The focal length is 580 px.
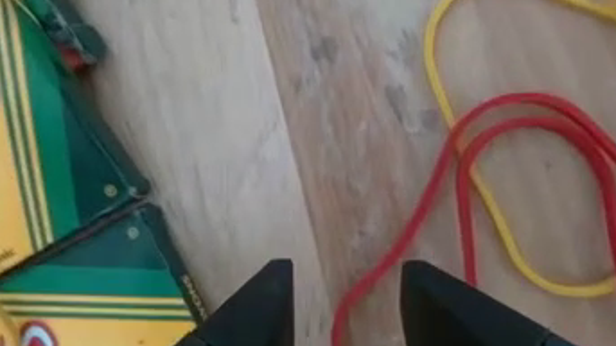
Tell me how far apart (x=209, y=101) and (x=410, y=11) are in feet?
0.155

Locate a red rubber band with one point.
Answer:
[615, 233]

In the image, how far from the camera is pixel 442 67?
123 mm

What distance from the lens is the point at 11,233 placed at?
118 millimetres

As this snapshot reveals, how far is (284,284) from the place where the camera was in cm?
9.3

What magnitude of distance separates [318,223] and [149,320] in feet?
0.133

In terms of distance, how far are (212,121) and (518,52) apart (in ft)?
0.217

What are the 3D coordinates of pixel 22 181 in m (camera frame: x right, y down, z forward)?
(-0.057, 0.002, 0.115)

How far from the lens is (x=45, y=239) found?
0.119 metres

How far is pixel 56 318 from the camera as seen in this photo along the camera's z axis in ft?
0.393

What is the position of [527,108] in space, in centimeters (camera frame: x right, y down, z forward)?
(4.5, -1.3, 12.1)

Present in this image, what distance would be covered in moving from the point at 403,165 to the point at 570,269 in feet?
0.132

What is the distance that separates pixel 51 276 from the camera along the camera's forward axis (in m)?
0.120

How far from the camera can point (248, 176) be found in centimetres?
12.7

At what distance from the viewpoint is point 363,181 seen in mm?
124
